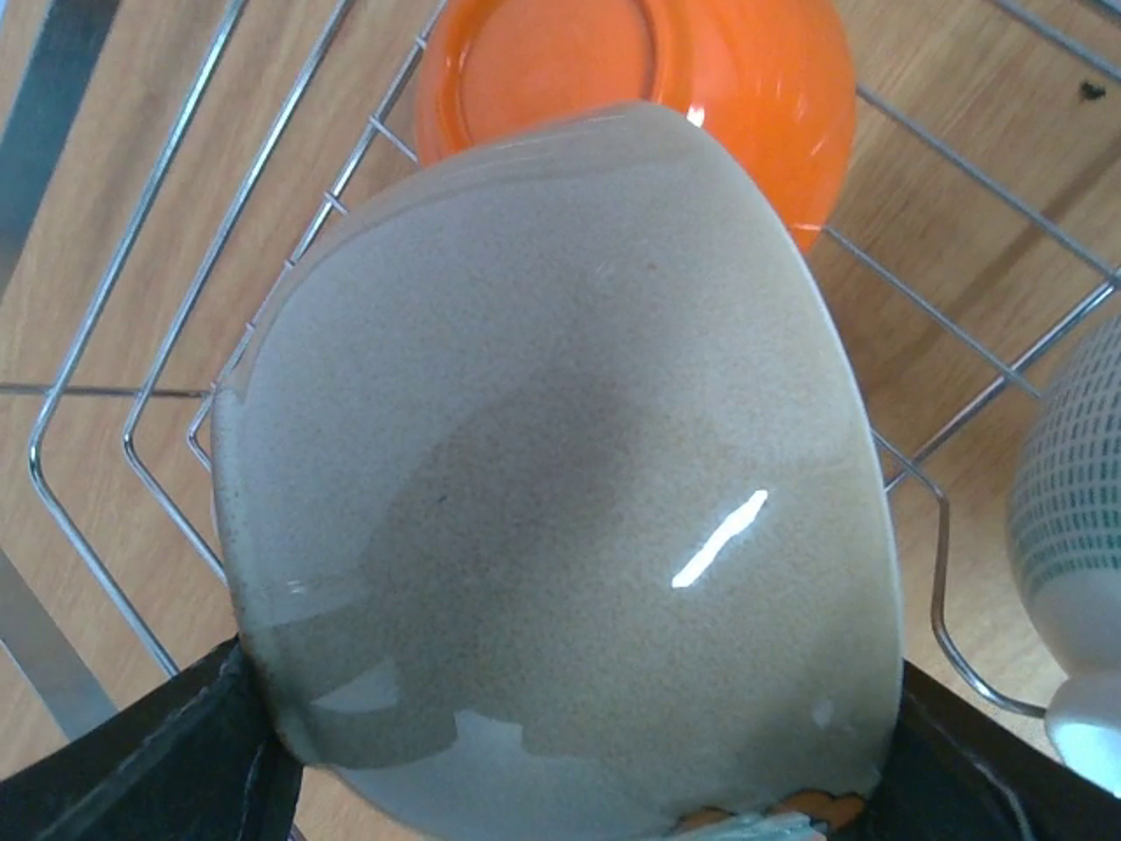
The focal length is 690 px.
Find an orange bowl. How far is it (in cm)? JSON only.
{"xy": [757, 70], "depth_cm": 14.0}
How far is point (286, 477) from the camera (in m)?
0.07
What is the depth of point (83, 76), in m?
0.17
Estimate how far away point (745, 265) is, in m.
0.07
